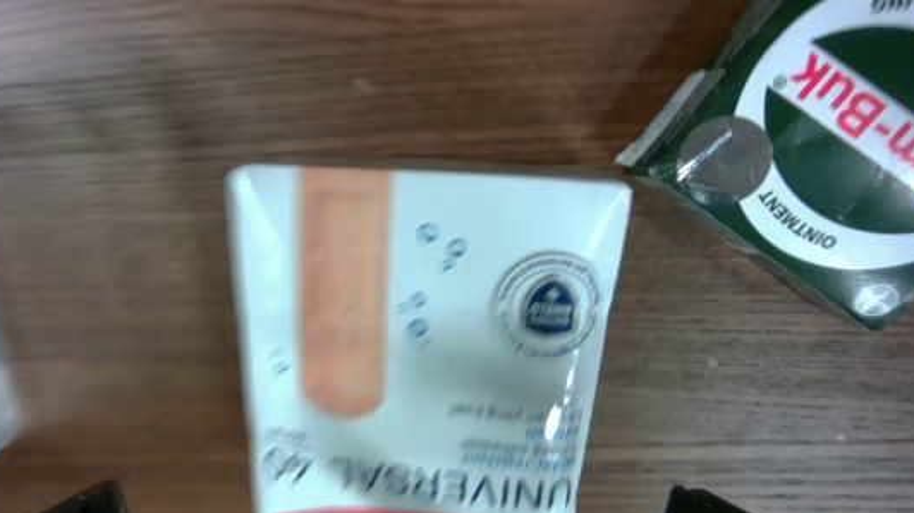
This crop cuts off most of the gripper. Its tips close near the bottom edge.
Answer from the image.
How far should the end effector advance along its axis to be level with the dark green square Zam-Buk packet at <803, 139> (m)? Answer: 0.045 m along the approach axis.
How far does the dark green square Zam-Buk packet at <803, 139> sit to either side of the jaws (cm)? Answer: Around 7.9 cm right.
